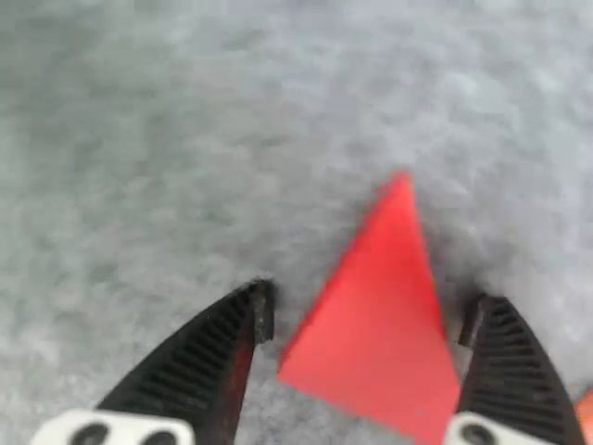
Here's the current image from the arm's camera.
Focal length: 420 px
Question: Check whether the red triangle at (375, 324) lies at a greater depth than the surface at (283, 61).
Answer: Yes.

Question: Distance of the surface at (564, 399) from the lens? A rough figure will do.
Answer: 3 inches.

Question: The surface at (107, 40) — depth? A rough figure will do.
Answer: 4 inches.

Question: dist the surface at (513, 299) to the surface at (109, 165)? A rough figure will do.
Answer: 4 inches.

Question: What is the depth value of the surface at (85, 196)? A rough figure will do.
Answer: 4 inches.

